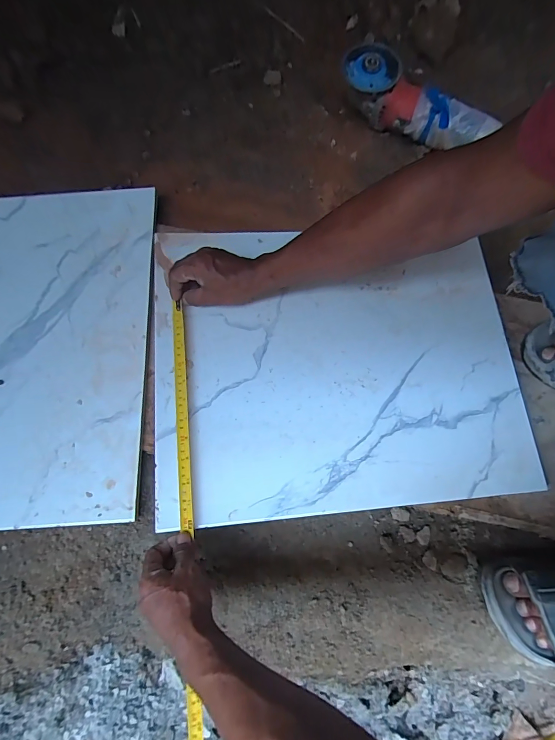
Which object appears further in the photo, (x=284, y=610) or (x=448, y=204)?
(x=284, y=610)

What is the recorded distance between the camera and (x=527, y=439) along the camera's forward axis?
1.526 ft

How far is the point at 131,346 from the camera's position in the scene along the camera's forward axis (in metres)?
0.508

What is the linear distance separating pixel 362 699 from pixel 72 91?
107.4 centimetres

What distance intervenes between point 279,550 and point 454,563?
0.223 metres

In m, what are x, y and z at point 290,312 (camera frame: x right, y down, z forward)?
(0.019, -0.083, 0.521)

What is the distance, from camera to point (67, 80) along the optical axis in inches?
27.03

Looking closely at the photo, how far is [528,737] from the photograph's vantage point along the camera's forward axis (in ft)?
1.461

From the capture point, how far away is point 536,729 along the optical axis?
455 millimetres

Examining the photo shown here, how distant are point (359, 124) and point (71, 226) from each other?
520mm

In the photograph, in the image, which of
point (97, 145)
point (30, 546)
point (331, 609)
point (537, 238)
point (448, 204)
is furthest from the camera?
point (97, 145)

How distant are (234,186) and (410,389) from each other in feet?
1.467

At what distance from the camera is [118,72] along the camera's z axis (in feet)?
2.353

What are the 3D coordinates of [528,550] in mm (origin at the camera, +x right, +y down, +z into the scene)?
(325, 234, 442)

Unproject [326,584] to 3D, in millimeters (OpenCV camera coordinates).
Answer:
(61, 269, 433)

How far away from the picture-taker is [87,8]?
706 mm

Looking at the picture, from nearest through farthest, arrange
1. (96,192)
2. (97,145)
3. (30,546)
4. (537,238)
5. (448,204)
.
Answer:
(537,238) → (448,204) → (30,546) → (96,192) → (97,145)

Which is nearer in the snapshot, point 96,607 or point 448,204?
point 448,204

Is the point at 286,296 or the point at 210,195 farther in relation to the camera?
the point at 210,195

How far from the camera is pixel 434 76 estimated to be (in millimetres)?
707

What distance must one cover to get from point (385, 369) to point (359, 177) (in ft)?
1.179

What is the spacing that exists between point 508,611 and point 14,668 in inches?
24.02

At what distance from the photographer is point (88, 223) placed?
1.833 ft
